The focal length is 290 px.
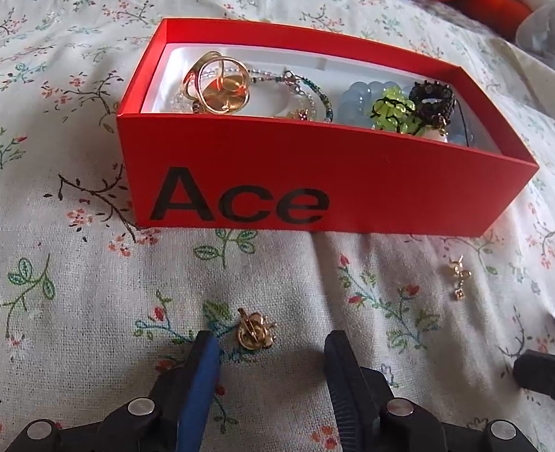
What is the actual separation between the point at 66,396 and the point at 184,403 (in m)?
0.049

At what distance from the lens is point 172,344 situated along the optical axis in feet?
0.356

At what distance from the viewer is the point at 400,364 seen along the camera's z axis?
122 mm

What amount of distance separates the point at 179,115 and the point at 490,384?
15.7 cm

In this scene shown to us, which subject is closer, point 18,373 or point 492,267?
point 18,373

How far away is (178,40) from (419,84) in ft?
0.415

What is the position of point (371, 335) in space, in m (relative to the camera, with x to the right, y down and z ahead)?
(0.037, 0.042, 0.127)

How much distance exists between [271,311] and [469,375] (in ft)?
0.286

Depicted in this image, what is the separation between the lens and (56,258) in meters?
0.113

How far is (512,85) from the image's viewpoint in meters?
0.427

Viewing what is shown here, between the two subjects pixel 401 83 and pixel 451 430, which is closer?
pixel 451 430

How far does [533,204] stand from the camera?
207 millimetres

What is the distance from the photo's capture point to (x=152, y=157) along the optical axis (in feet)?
0.364

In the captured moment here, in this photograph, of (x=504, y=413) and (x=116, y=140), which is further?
(x=116, y=140)

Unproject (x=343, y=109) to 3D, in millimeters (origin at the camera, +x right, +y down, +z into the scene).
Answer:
(29, -52, 146)

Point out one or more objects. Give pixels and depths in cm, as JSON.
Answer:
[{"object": "bed", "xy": [15, 211], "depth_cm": 11.7}, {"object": "box", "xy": [321, 178], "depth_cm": 12.8}]

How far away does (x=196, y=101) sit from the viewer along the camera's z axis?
0.135 metres

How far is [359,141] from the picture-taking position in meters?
0.114
